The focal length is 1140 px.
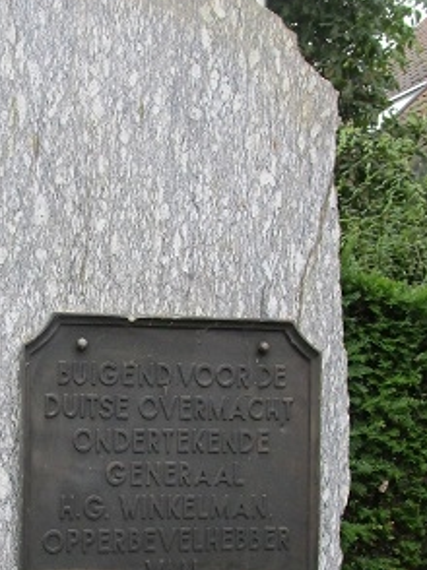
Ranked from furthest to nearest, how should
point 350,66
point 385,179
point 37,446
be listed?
point 350,66 > point 385,179 > point 37,446

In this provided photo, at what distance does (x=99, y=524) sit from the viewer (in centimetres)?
283

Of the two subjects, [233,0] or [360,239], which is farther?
[360,239]

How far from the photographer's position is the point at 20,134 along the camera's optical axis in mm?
2845

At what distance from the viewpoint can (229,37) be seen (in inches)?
122

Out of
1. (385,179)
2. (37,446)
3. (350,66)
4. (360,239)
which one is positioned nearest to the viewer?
(37,446)

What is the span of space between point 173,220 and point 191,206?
0.06m

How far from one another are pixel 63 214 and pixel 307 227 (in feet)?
2.29

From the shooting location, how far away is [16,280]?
2.79m

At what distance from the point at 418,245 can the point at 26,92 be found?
4.09 m

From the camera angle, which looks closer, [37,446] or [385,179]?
[37,446]

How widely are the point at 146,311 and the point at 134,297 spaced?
1.9 inches

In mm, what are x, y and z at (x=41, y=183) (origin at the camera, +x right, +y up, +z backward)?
(-432, 257, -2853)

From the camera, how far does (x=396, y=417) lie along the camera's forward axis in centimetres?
391

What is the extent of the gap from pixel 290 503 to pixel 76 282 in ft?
2.71

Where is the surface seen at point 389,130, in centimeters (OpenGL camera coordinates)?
(175, 155, -1169)

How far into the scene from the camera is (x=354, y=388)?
389 centimetres

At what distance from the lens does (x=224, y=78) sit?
308cm

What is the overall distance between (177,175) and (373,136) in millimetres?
8030

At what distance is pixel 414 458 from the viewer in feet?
12.9

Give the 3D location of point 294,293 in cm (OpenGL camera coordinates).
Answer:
(22, -2, -312)

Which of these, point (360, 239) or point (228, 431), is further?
point (360, 239)

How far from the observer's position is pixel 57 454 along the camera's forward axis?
279 cm
